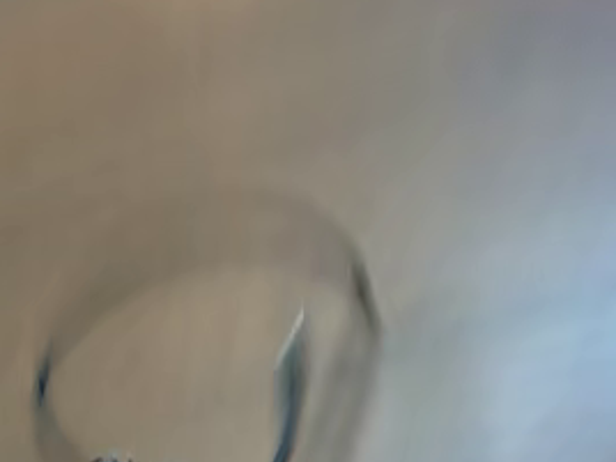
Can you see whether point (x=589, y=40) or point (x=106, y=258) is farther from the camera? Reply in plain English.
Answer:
Point (x=106, y=258) is further away.
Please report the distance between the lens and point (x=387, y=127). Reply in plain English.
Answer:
It's about 35.1 cm away.
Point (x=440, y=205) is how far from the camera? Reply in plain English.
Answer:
Maybe 33.3 cm.
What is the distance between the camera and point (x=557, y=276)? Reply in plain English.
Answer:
That's 30.9 cm.
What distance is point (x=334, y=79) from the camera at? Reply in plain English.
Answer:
Close to 36.8 cm.
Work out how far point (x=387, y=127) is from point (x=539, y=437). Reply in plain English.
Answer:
About 14.3 cm apart.
